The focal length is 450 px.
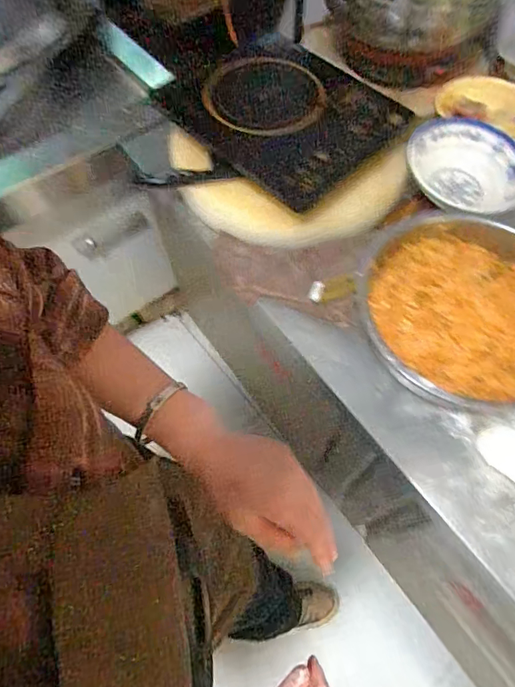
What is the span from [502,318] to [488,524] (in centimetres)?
25.8

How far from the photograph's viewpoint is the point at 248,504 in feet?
1.142

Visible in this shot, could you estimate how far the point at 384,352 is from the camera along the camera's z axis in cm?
53.8

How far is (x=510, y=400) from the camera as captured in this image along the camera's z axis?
51.1 cm

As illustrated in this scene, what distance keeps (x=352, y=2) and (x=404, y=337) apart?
23.56 inches

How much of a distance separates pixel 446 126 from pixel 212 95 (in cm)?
41.1

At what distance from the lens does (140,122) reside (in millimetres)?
870

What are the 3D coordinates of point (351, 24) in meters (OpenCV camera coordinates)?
(0.170, -0.574, 0.770)

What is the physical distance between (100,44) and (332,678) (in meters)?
1.632

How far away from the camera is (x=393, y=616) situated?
1.239 meters

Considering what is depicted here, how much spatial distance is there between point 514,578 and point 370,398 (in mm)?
265

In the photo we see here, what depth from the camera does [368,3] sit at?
0.722m

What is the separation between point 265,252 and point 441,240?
269mm

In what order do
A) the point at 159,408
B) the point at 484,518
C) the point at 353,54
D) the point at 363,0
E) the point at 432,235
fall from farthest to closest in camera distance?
the point at 353,54, the point at 363,0, the point at 432,235, the point at 484,518, the point at 159,408

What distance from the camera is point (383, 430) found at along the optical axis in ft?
1.995

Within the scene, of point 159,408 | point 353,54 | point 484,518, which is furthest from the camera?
point 353,54

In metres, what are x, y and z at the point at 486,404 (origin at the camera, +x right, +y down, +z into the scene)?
(0.266, 0.070, 0.505)

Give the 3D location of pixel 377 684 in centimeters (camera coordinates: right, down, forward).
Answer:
(31.0, 86.7, 116.6)

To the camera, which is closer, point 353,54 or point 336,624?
point 353,54

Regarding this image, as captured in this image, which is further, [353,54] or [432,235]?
[353,54]

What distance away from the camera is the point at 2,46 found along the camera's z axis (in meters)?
0.968

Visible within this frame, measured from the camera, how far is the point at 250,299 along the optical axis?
0.701 metres

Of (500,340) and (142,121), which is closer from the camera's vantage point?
(500,340)
